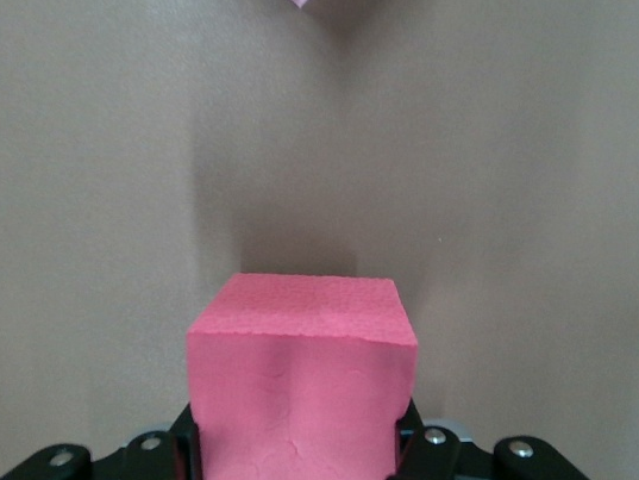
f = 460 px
From where the picture was taken, the spot at pixel (55, 150) is about 0.172 m away.
From where the picture was taken, the spot at pixel (503, 322) is about 0.191 m away.
From where the picture was taken, the spot at pixel (41, 80) is about 0.166 m away.
From where the picture was taken, the spot at pixel (473, 157) is about 0.176 m away.
From where the picture was taken, the spot at pixel (54, 229) is about 0.178 m away.
From where the picture was taken, the spot at pixel (261, 297) is about 0.145 m away.
